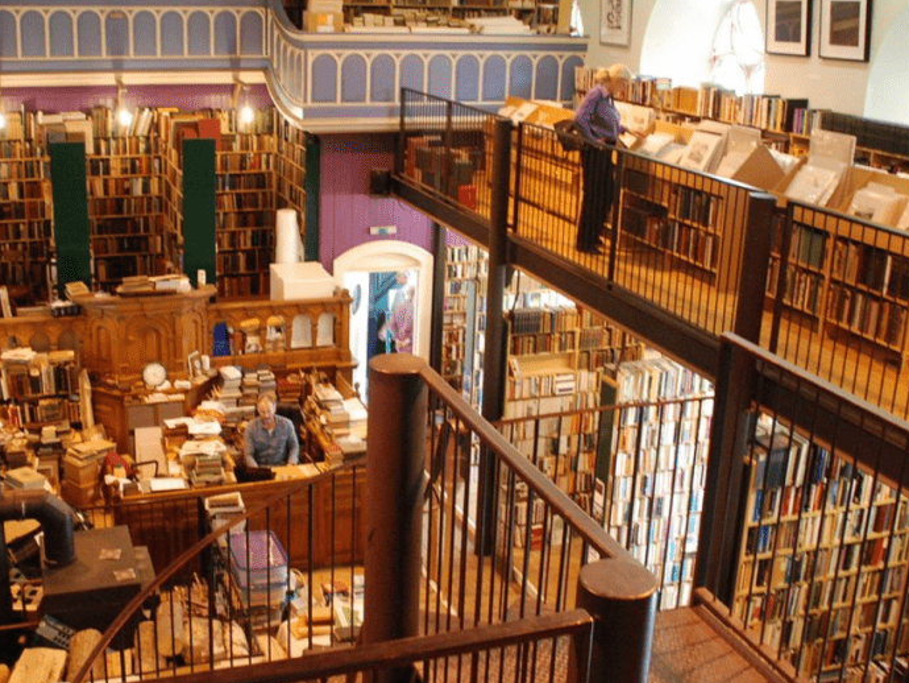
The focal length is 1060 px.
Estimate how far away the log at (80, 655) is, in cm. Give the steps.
Opposite edges: (97, 630), (65, 679)
Actual size ≈ 35.3 cm
Size in the image = √((97 − 65)² + (679 − 630)²) = 59 px
Distance from the camera = focal length × actual size ÷ size in the image = 1060 × 35.3 ÷ 59 = 634.2 cm
